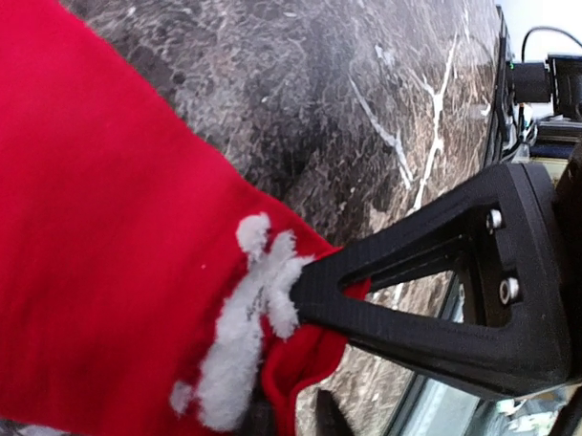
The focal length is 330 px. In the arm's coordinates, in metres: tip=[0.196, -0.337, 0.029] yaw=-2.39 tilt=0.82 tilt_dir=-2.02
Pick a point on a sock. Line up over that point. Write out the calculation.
Sock: at (94, 249)
Where the gripper would land: (266, 386)
Offset right in the picture ≈ -0.045 m
Offset up in the picture ≈ 0.053 m
Picture right, in the arm's axes = (cos(yaw), sin(yaw)) = (cos(-2.39), sin(-2.39)) = (-0.731, -0.683)
Picture up, in the arm's axes = (-sin(yaw), cos(yaw)) = (0.683, -0.731)
Move = offset right * picture right + offset up * picture up = -0.045 * (-0.731, -0.683) + 0.053 * (0.683, -0.731) = (0.069, -0.008) m
New position = tip + move = (0.196, -0.337) + (0.069, -0.008) = (0.265, -0.345) m
Distance to move = sqrt(0.069^2 + (-0.008)^2) = 0.069 m
Already lined up (within 0.02 m)? 0.069 >= 0.02, so no
